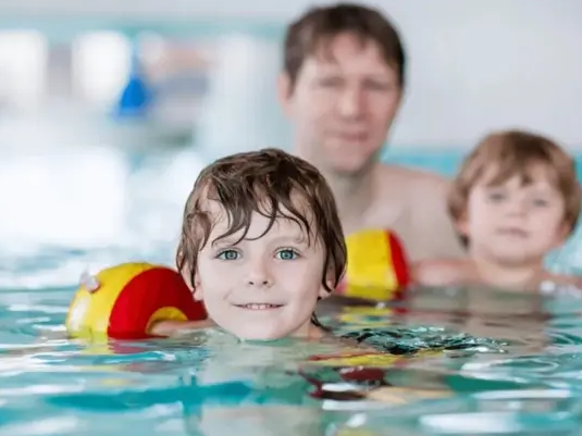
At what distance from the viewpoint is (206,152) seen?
863 cm

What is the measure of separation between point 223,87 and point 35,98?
1.85 metres

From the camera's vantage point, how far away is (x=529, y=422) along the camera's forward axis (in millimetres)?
1652

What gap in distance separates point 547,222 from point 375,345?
1064 mm

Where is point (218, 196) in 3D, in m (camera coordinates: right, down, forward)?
(-0.13, -0.04, 2.03)

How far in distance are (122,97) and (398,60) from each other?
18.5ft

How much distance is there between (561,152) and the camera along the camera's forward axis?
317 centimetres

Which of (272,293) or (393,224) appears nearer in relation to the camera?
(272,293)

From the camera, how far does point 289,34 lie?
3.68 m

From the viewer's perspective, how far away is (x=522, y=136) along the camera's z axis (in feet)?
10.5

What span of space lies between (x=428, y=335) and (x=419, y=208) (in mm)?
1554

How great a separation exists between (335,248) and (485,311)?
827 mm

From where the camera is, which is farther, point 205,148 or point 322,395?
point 205,148

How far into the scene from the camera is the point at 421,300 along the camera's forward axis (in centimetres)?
297

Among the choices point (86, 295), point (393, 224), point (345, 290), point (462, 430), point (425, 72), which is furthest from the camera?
point (425, 72)

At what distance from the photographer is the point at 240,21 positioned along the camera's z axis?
7849 millimetres

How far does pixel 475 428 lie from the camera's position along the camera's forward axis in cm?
162

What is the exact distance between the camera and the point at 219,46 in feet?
28.2

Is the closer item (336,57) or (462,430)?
(462,430)

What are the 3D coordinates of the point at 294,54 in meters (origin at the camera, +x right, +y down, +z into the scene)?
(0.01, -0.51, 3.64)

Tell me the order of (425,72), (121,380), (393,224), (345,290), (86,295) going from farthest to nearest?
(425,72)
(393,224)
(345,290)
(86,295)
(121,380)

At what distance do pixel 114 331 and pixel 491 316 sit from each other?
895 millimetres

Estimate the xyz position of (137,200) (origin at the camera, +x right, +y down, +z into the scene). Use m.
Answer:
(-0.92, -0.10, 7.07)
